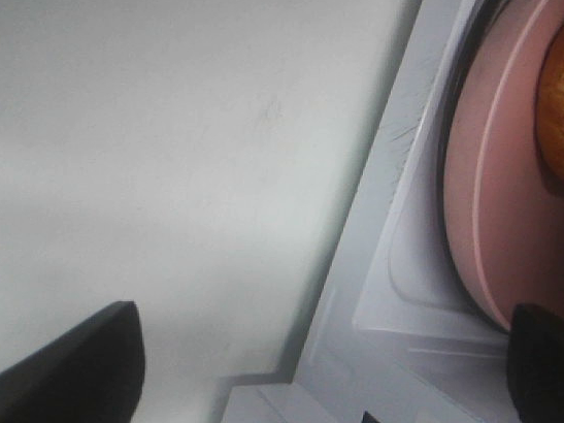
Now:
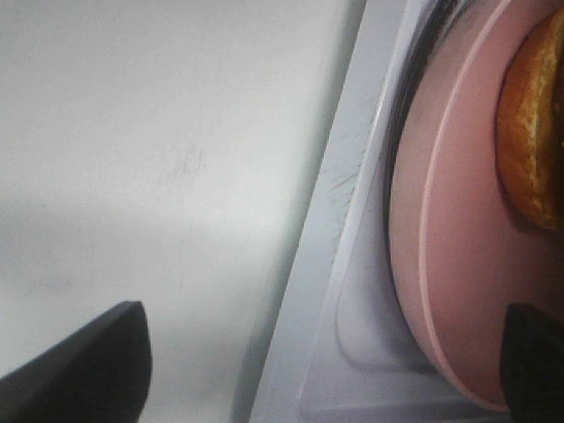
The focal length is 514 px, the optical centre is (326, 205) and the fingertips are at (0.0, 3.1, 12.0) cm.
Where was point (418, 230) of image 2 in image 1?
[474, 173]
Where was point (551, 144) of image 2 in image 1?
out of view
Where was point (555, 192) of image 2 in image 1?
out of view
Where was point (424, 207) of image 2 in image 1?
[481, 154]
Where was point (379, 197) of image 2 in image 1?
[434, 149]
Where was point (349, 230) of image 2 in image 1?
[406, 175]
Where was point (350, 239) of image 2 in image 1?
[406, 184]
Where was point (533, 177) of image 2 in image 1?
out of view
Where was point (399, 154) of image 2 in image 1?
[459, 106]
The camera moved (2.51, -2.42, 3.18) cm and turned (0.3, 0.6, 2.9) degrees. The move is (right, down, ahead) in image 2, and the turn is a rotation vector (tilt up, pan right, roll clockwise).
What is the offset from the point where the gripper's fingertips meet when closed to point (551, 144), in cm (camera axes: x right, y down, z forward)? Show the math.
Same point in image 1: out of view, so can't triangulate
Depth by eye: about 21.7 cm
Right of the camera = (x - centre x) * depth / focal length = (551 - 326) * 21.7 / 514 = 9.5 cm
Down from the camera = (y - centre y) * depth / focal length = (144 - 205) * 21.7 / 514 = -2.6 cm
Offset = (right, down, depth) - fingertips = (9.5, -2.6, 21.7) - (0.0, 3.1, 12.0) = (9.5, -5.7, 9.7) cm
Is that point where the fingertips would close? no
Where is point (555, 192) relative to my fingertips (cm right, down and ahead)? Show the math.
Same point in image 1: out of view, so can't triangulate
Depth by eye: about 22.6 cm
Right of the camera: about 9.9 cm
Down from the camera: about -0.6 cm
Offset = (right, down, depth) - fingertips = (9.9, -0.6, 22.6) - (0.0, 3.1, 12.0) = (9.9, -3.7, 10.6) cm
Is that point where the fingertips would close? no
